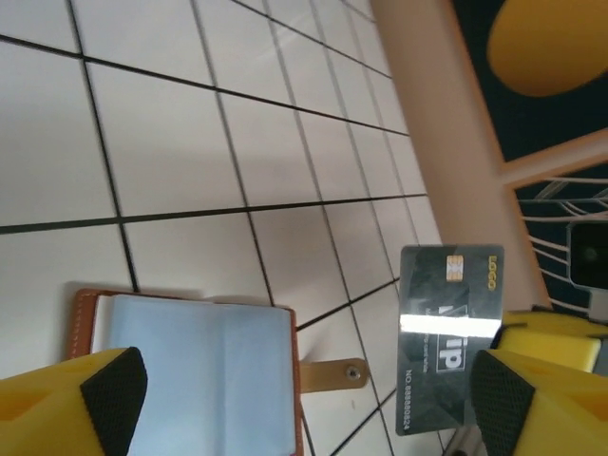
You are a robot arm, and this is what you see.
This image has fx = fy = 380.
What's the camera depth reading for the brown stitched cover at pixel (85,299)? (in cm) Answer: 18.6
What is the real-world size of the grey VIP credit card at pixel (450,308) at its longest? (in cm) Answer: 8.4
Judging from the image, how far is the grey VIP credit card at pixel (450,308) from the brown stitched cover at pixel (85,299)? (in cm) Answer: 17.6
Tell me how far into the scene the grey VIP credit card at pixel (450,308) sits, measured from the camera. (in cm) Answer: 16.7
